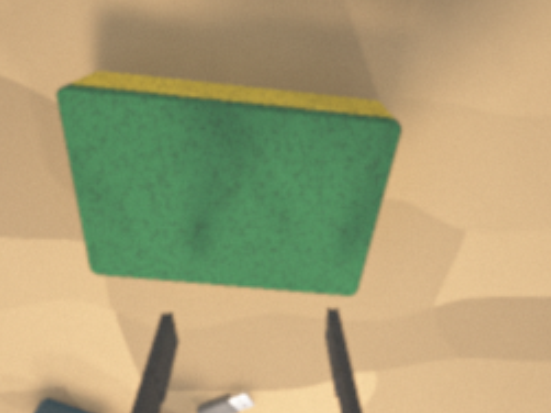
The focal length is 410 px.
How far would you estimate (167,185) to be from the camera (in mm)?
149

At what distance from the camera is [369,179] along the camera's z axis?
148mm

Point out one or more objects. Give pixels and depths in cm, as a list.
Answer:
- sponge [227, 181]: 14.8 cm
- plug [225, 405]: 23.6 cm

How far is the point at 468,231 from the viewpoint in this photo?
19.4 cm

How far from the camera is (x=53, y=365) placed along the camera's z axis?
0.764 feet

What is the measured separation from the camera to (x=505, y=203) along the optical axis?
0.188 m

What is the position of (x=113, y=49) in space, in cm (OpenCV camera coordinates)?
(-6.0, -5.5, 16.3)

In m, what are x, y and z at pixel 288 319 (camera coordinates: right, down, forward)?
(0.008, 0.064, 0.217)

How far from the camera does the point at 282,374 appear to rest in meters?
0.235

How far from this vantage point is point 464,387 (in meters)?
0.239

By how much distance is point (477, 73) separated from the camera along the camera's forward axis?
0.166 metres
